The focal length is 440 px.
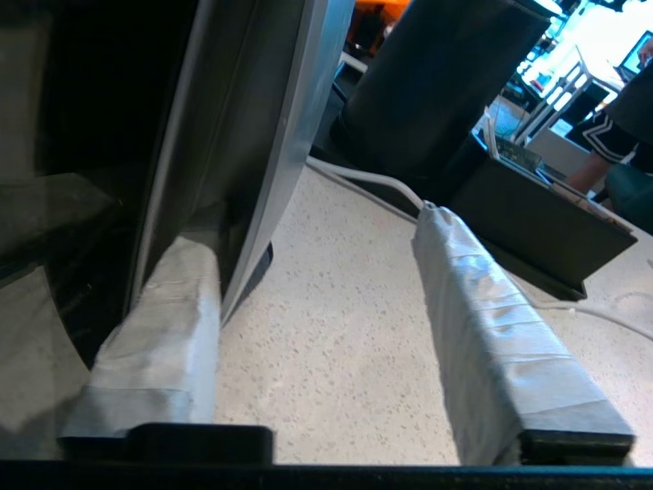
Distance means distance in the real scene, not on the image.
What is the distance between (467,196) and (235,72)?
373 millimetres

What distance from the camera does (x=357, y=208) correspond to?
17.73 inches

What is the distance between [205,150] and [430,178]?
0.388m

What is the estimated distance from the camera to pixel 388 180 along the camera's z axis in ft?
1.451

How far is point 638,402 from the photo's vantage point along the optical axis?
428mm

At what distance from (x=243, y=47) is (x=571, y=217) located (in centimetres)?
40.9

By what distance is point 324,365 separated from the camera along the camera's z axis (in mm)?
306

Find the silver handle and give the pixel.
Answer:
[173,136]

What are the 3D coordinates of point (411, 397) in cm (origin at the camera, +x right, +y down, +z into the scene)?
(6.0, 10.9, 32.1)

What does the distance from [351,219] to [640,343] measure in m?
0.342

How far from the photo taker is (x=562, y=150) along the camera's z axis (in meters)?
2.212

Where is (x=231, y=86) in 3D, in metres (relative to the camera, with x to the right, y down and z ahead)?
(-0.025, -0.041, 0.112)

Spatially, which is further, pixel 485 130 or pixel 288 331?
pixel 485 130

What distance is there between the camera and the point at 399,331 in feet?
1.182

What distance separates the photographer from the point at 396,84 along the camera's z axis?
1.420 ft

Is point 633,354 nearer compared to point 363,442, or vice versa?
point 363,442

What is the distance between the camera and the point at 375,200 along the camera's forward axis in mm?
473

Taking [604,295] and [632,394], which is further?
[604,295]
